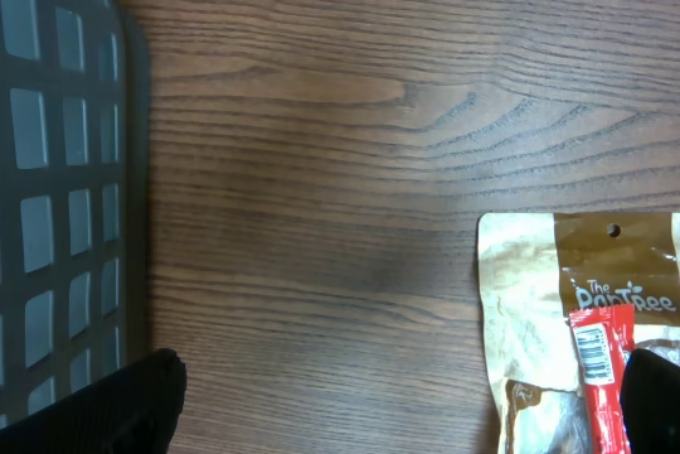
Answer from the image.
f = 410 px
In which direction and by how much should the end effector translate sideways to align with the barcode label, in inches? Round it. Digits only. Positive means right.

4

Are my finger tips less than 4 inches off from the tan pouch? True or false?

False

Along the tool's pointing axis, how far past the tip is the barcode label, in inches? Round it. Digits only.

4

